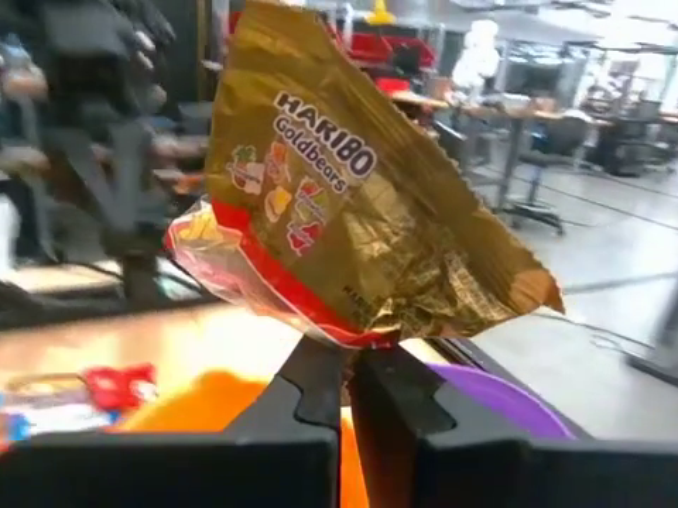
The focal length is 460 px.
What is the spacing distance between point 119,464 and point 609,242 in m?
4.426

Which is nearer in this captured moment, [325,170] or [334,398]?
[334,398]

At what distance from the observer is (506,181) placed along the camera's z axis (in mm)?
4363

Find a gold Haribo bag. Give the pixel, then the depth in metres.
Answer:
(343,198), 0.091 metres

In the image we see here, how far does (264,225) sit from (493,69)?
12.953 ft

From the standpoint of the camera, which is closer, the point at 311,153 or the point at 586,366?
the point at 311,153

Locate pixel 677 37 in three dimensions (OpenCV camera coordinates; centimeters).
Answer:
(330.0, -212.6, 474.5)

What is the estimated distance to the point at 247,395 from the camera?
332mm

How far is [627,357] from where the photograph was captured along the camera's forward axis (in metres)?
2.268

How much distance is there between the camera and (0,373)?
48.7 centimetres

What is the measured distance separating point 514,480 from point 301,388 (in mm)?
36

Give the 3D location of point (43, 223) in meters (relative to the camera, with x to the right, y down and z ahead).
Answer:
(-1.562, -0.161, 2.285)

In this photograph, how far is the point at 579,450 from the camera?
0.119 feet

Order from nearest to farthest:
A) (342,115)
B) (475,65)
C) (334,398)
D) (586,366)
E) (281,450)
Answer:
(281,450) < (334,398) < (342,115) < (586,366) < (475,65)

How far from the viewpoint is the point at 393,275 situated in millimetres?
91

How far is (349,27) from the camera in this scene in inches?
172.53

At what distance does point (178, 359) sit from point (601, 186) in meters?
5.704

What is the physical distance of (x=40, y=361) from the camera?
514 millimetres
